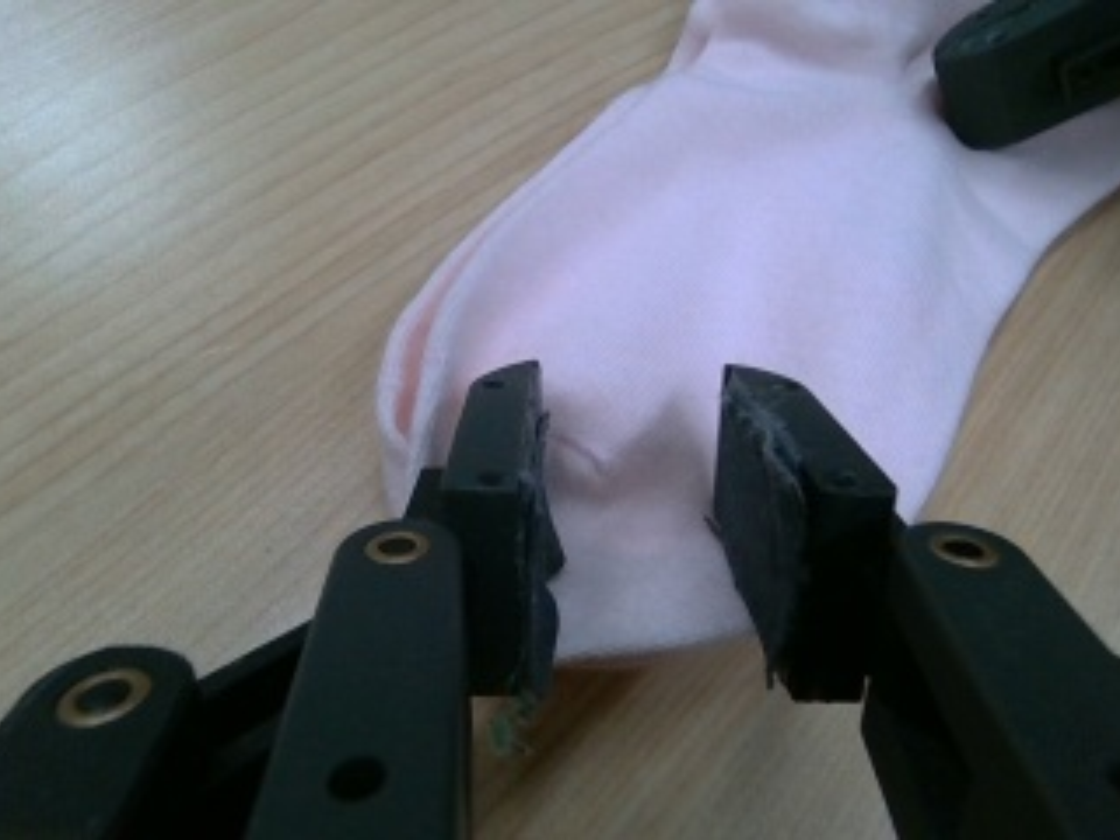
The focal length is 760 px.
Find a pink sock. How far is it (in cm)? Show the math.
Pixel: (764, 225)
Edge pixels: (589, 132), (943, 450)
Size in pixels = √((943 − 589)² + (450 − 132)²) = 476 px
True size ≈ 8.6 cm
Depth = focal length × true size ÷ size in pixels = 760 × 8.6 ÷ 476 = 13.7 cm
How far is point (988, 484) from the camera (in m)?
0.125
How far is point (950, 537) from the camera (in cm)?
7.0
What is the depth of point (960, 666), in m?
0.057
